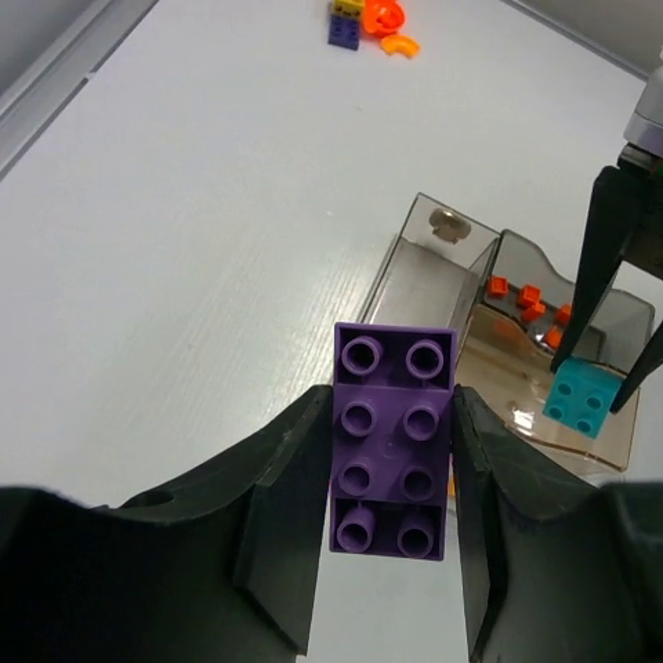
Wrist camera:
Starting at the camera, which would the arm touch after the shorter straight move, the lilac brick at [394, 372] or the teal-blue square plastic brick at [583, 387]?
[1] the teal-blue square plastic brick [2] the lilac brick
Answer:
2
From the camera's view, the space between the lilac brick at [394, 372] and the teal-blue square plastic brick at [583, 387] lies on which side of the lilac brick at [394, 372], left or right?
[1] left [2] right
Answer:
2
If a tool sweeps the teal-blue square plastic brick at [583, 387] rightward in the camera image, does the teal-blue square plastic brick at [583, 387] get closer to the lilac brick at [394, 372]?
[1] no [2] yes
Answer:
1
